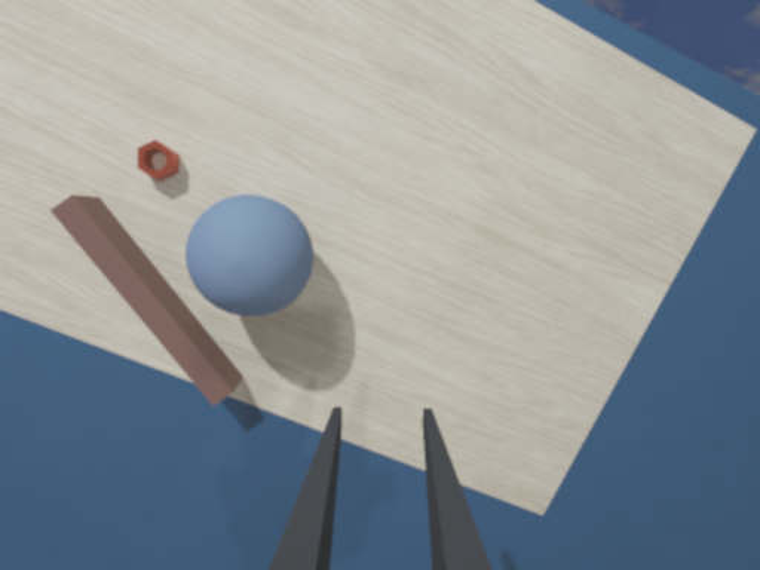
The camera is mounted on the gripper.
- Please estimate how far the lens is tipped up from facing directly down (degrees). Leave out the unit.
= 10
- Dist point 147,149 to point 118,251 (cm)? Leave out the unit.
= 6
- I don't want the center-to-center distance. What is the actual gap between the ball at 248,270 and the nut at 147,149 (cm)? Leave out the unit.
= 4
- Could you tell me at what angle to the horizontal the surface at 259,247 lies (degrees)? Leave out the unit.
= 23
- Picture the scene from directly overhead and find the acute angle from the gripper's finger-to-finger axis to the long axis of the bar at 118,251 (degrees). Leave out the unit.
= 55
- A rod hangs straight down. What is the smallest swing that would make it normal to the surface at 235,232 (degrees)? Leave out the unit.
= 25
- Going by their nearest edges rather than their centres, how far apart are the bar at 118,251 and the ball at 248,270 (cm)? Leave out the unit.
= 3
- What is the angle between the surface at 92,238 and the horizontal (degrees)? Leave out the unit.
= 0
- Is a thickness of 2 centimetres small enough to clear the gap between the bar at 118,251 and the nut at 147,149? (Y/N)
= Y
